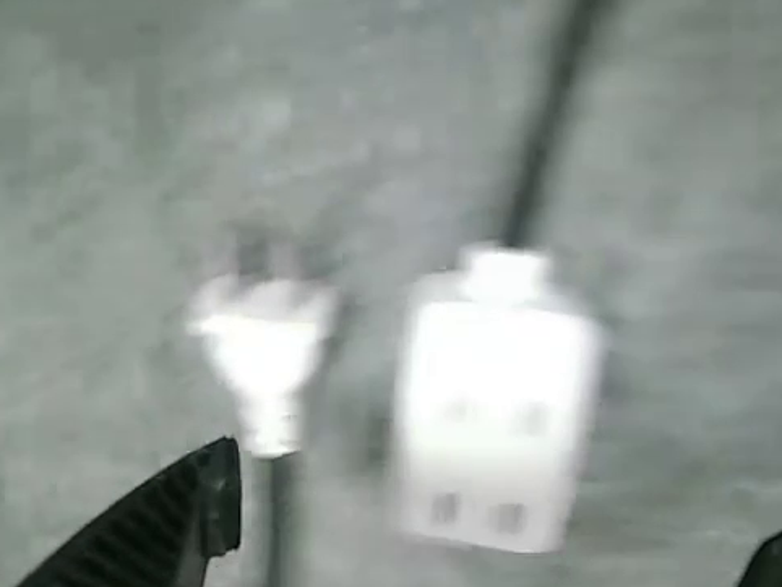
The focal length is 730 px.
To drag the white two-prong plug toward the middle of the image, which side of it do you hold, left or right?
Right
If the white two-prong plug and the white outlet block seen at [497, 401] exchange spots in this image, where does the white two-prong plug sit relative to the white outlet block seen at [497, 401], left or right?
Right
